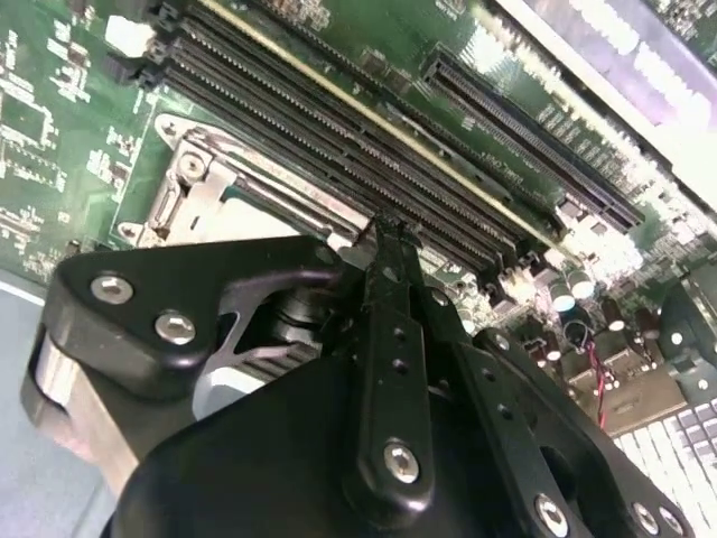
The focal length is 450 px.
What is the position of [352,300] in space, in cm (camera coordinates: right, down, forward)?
(-0.1, 0.9, 11.4)

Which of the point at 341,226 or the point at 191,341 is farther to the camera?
the point at 341,226

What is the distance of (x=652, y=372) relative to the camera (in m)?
0.183

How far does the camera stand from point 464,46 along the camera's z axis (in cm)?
12.5

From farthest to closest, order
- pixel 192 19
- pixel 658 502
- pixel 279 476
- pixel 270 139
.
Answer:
pixel 270 139 > pixel 192 19 > pixel 658 502 > pixel 279 476

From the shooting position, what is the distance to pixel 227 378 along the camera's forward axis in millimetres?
240

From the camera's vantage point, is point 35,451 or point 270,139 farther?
point 35,451

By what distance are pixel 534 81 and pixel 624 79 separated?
2.88 inches

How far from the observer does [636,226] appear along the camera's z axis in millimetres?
159

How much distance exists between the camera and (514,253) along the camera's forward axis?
0.539 feet

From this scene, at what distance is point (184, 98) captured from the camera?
0.471 feet

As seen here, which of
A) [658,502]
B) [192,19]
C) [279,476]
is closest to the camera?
[279,476]

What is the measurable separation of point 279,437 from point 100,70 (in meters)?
0.135

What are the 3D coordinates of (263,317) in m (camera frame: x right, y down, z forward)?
(-0.022, 0.012, 0.107)

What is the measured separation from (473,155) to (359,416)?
0.106 m

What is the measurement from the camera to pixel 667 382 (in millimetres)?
176

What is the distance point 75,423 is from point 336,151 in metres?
0.106

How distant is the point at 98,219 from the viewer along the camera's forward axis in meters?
0.181

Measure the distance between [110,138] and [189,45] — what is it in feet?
0.167

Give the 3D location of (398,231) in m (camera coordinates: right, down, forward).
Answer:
(0.014, -0.012, 0.151)

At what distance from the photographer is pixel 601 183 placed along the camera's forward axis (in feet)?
0.467

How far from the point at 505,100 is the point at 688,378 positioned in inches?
5.16
